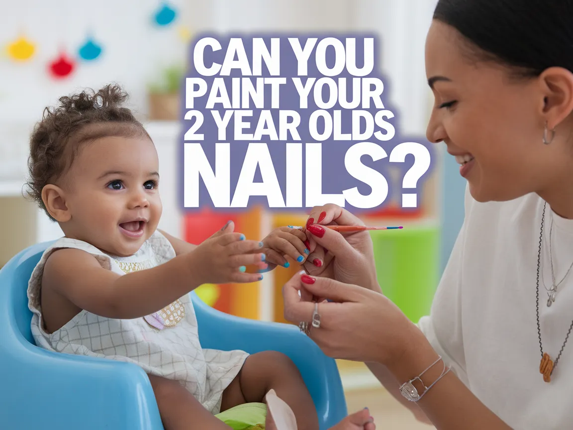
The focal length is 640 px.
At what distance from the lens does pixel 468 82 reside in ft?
2.73

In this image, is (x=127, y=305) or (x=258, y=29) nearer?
(x=127, y=305)

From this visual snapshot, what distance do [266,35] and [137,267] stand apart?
2101 millimetres

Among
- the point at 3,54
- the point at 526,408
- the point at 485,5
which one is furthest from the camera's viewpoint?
the point at 3,54

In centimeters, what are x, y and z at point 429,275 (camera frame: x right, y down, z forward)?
(61, 26, 273)

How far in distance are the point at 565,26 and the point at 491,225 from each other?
442 mm

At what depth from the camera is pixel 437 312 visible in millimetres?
1205

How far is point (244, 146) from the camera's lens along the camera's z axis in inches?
112

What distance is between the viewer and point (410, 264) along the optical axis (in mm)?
2752

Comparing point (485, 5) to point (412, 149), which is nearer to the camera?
point (485, 5)

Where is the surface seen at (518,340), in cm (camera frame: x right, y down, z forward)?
(37, 20, 102)

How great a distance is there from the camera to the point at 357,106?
290 cm

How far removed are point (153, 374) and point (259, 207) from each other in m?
1.63

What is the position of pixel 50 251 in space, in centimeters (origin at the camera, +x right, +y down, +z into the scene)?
(-39, 6, 107)

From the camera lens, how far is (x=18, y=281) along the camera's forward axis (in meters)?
1.10

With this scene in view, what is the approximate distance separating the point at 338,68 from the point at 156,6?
2.84ft

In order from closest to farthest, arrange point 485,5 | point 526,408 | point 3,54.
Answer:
point 485,5, point 526,408, point 3,54

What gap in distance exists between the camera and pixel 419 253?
8.95ft

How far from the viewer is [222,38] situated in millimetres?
2904

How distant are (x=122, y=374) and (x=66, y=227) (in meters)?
0.35

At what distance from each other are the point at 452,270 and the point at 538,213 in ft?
0.69

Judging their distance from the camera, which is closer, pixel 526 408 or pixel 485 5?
pixel 485 5

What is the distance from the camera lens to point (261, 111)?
2.84 m
